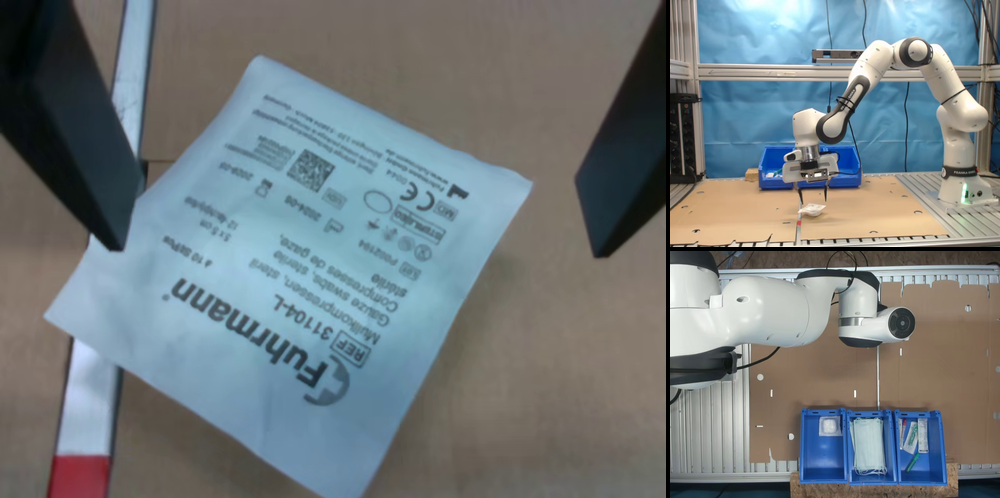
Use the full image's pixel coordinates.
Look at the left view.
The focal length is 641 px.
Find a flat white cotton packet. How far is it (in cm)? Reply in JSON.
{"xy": [293, 301], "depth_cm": 13.1}
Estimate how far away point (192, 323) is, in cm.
12.8
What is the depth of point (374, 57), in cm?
19.7
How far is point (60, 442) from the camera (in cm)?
13.8
